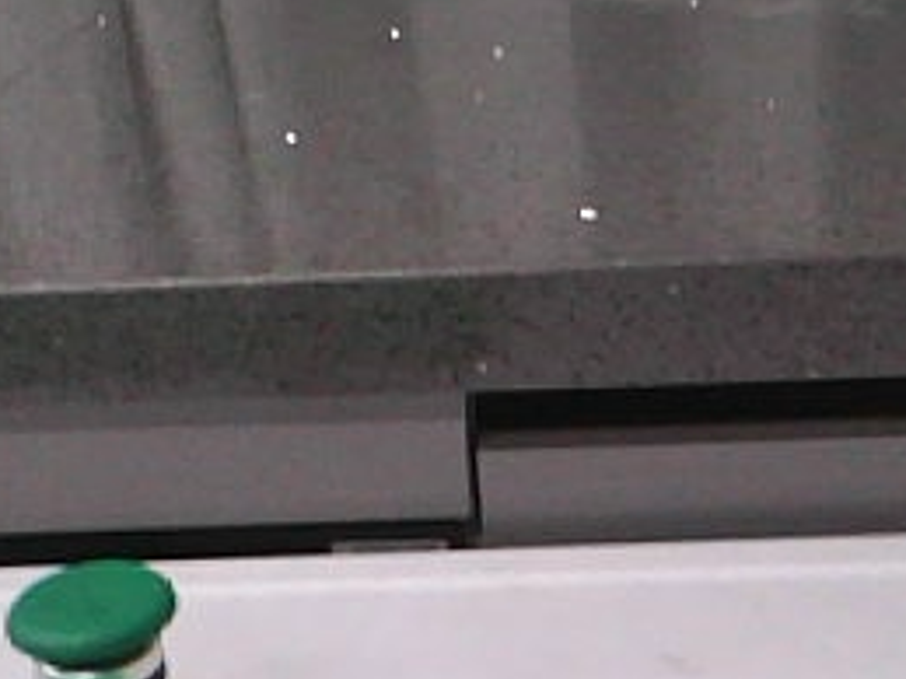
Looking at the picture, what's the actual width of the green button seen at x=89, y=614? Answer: It measures about 3.6 cm.
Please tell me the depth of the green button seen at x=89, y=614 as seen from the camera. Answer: 38.2 cm, roughly.
